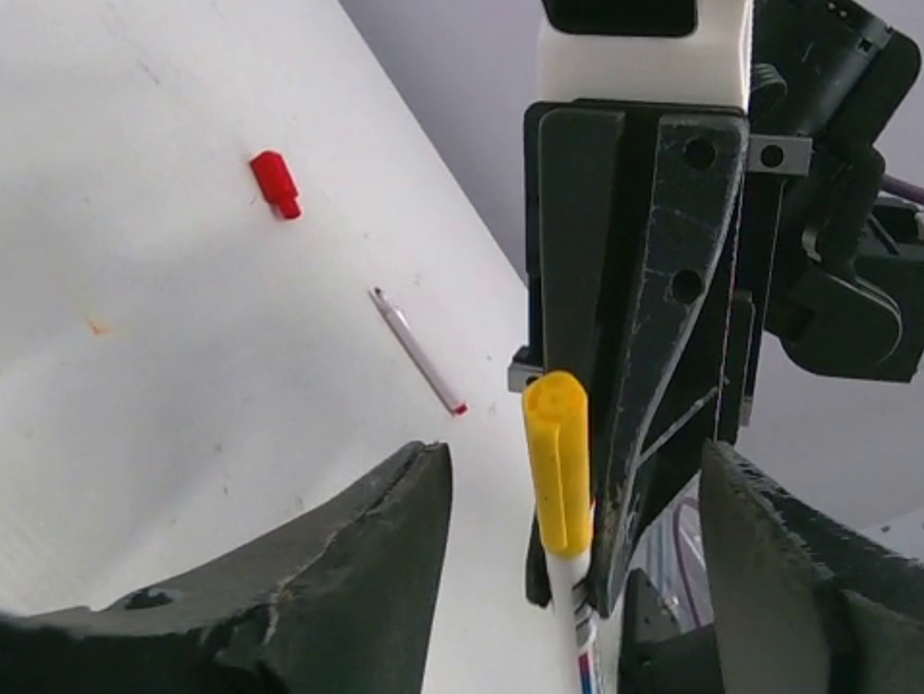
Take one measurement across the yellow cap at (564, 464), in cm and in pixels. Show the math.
Real size ≈ 1.1 cm
Edge pixels: (533, 466), (589, 463)
Apparent size = √((589 − 533)² + (466 − 463)²) = 56 px
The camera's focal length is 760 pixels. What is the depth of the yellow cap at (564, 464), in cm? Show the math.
Distance = focal length × real size / apparent size = 760 × 1.1 / 56 = 14.9 cm
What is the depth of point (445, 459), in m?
0.13
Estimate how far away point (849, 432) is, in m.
0.74
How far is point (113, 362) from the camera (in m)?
0.25
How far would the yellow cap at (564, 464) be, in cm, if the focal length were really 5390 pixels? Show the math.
Distance = focal length × real size / apparent size = 5390 × 1.1 / 56 = 105.9 cm
